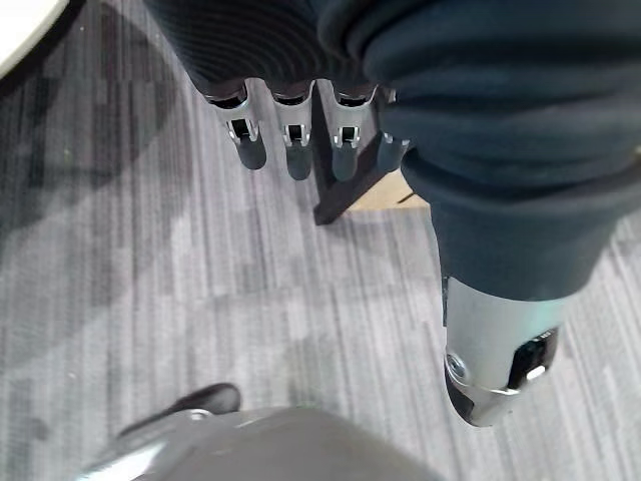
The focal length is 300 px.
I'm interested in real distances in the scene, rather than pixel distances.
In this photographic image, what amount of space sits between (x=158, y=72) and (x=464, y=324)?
2.653 ft

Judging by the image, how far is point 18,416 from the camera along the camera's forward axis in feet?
1.436

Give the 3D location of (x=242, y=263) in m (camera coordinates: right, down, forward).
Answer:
(-0.170, 0.027, 0.600)

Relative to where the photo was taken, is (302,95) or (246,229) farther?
(246,229)

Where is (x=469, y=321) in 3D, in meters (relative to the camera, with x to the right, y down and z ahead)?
(0.038, 0.019, 0.082)

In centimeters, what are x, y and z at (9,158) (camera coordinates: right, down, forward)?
(-55.9, -15.9, 52.5)

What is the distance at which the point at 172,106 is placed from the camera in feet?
2.113

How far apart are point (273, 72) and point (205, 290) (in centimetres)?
54.2

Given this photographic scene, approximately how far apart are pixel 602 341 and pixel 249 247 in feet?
3.116

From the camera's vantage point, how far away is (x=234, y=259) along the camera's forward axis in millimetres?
598

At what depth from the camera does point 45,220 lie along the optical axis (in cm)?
51.9

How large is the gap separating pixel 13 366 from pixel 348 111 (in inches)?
24.57

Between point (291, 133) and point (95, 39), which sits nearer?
point (291, 133)

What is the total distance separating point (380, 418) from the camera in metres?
0.598

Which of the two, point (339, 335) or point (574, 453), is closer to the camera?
point (339, 335)

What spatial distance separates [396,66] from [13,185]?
2.383 feet

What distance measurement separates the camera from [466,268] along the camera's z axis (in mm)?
73

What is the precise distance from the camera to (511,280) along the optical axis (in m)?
0.068

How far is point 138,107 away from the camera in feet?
2.044

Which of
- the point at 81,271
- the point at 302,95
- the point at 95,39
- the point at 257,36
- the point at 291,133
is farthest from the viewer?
the point at 95,39

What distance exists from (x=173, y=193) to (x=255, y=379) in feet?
1.276

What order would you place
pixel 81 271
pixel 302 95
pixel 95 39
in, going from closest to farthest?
pixel 302 95 → pixel 81 271 → pixel 95 39

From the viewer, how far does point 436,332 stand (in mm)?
691
